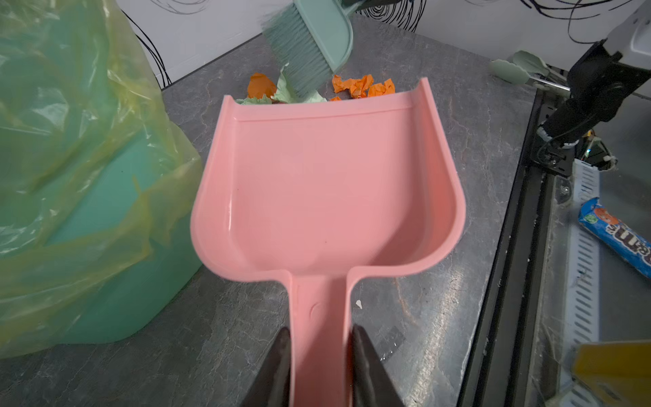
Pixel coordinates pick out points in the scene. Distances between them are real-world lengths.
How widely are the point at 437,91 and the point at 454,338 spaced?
0.499 metres

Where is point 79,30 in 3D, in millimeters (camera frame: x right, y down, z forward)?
(-123, -84, 115)

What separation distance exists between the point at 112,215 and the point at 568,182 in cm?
64.2

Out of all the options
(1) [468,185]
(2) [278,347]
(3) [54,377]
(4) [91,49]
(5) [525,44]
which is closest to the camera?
(2) [278,347]

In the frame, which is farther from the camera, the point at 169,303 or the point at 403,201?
the point at 169,303

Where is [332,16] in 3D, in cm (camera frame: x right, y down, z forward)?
(1.4, -25.4, 32.3)

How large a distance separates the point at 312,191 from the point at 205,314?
0.238 meters

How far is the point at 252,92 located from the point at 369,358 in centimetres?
50.8

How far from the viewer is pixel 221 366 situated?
25.8cm

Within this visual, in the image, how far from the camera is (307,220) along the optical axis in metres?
0.139

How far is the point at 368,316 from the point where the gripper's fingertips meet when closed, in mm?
218

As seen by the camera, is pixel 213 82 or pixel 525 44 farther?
pixel 525 44

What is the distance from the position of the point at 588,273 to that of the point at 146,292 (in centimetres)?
57.1

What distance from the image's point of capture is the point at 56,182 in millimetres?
127

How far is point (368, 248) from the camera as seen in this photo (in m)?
0.130

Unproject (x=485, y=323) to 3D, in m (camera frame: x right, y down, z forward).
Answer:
(0.208, 0.139, 0.290)

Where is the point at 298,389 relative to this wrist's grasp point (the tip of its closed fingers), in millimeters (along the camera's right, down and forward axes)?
(-7, 4, -21)

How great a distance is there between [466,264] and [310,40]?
381 mm

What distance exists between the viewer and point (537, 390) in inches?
10.03

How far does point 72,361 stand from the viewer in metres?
0.253

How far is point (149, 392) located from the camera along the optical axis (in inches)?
9.58

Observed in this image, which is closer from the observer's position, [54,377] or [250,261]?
[250,261]

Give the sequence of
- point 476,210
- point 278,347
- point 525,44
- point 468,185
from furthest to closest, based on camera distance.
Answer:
point 525,44
point 468,185
point 476,210
point 278,347

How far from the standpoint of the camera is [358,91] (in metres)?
0.507

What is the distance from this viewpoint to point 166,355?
26.0 cm

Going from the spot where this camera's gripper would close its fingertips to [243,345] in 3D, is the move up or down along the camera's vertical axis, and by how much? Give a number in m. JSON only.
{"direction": "down", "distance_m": 0.102}

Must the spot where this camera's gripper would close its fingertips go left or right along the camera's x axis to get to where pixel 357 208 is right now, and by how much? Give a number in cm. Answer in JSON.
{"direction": "right", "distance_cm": 2.2}
